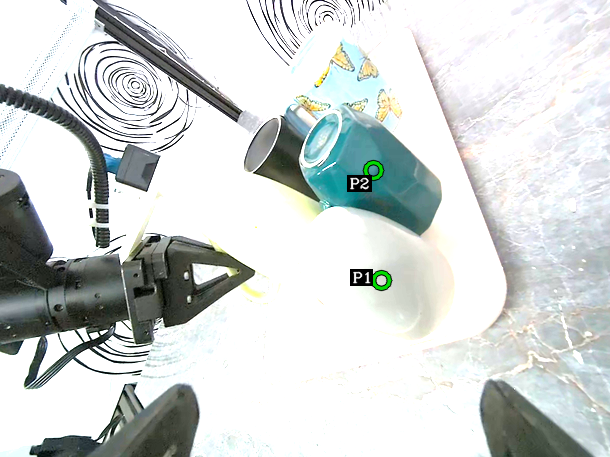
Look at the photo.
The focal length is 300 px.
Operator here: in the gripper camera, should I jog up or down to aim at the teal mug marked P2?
up
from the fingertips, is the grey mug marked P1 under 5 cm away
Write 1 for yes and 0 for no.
0
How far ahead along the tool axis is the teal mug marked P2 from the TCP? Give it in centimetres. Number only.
15
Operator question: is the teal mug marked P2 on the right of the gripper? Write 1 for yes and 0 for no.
1
